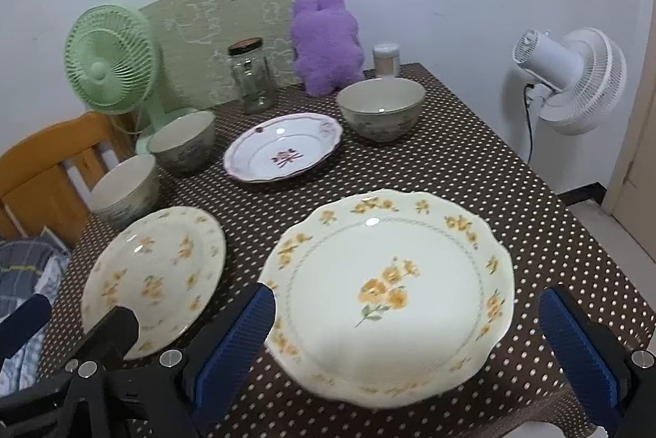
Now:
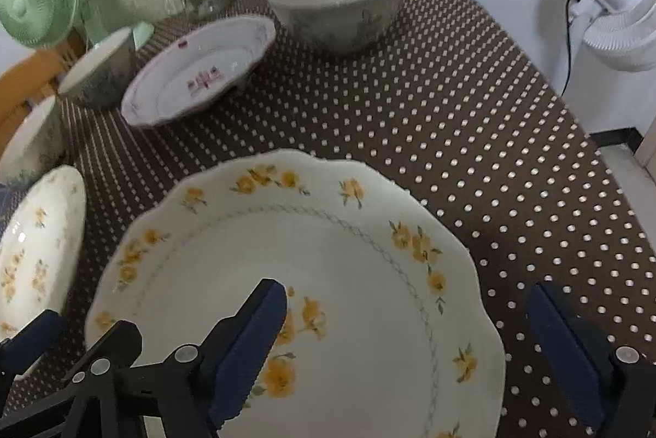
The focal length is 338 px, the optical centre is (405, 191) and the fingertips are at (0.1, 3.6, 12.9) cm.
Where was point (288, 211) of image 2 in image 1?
[386, 220]
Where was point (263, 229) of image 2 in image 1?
[372, 231]
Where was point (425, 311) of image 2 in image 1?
[468, 252]
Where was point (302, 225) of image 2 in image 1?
[395, 227]
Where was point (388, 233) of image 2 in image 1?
[444, 222]
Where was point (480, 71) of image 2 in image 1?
[474, 152]
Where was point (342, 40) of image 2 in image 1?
[389, 133]
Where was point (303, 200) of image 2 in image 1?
[394, 214]
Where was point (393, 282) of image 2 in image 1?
[450, 244]
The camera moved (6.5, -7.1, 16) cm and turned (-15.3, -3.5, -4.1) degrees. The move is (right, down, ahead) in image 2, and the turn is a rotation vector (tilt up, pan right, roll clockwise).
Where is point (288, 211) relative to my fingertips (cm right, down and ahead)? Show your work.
Same point in image 1: (386, 220)
Lens distortion: small
Without the rotation = (386, 220) rotated by (15.3, 3.5, 4.1) degrees = (408, 128)
Disparity in x = 408 - 288 = 120 px
Pixels from centre = 408 - 405 = 3 px
Depth = (focal length * move right - pixels from centre * move ahead) / disparity = (338 * 6.5 - 3 * 16) / 120 = (2197 - 48) / 120 = 2149 / 120 = 17.9 cm
Right of the camera: about -6.4 cm
Down from the camera: about 1.1 cm
Offset = (right, down, depth) - fingertips = (-6.4, 1.1, 17.9) - (0.1, 3.6, 12.9) = (-6.5, -2.5, 5.0) cm
Would the fingertips close on that exact spot? no
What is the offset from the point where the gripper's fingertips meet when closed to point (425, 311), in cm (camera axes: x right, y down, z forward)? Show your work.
Same point in image 1: (468, 252)
Lens distortion: small
Without the rotation = (468, 252) rotated by (15.3, 3.5, 4.1) degrees = (487, 166)
Disparity in y = 166 - 311 = -145 px
Pixels from centre = 166 - 191 = -25 px
Depth = (focal length * move down - pixels from centre * move ahead) / disparity = (338 * (-7.1) - (-25) * 16) / (-145) = (-2399.8 - (-400)) / (-145) = -1999.8 / (-145) = 13.8 cm
Right of the camera: about 0.8 cm
Down from the camera: about 5.1 cm
Offset = (right, down, depth) - fingertips = (0.8, 5.1, 13.8) - (0.1, 3.6, 12.9) = (0.7, 1.5, 0.9) cm
Would the fingertips close on that exact spot? maybe
